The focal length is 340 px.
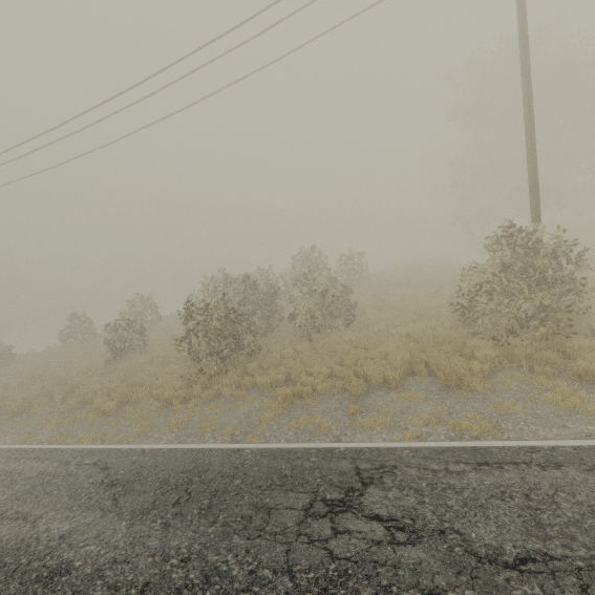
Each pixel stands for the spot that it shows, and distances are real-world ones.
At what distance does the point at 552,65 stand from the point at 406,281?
21.5 meters

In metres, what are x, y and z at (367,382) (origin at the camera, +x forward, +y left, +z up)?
(9.86, -2.07, -2.54)

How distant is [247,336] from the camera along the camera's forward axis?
1313cm

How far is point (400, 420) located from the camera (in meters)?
7.69

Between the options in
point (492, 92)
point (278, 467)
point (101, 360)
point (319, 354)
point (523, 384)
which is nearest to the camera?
point (278, 467)

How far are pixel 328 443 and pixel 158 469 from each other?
387cm

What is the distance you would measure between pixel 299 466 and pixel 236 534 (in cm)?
175

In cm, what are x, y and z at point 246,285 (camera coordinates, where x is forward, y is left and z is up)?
(1590, 244, 49)

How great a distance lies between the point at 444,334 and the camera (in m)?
11.0

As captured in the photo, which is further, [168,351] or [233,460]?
[168,351]

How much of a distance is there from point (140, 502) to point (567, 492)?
7.25m

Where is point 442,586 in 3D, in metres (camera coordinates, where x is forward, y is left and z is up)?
(3.87, -1.71, -3.42)

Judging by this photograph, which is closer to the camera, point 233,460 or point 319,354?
point 233,460

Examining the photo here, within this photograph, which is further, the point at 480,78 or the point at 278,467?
the point at 480,78

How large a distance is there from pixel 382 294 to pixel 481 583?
55.2 ft

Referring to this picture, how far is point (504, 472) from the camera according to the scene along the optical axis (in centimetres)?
538

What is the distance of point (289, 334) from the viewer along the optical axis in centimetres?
1611

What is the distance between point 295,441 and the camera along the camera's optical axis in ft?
25.1

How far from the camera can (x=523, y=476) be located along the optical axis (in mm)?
5226

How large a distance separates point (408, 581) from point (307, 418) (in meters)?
4.55

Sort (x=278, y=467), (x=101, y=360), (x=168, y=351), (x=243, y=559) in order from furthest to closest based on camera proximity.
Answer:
(x=101, y=360) → (x=168, y=351) → (x=278, y=467) → (x=243, y=559)
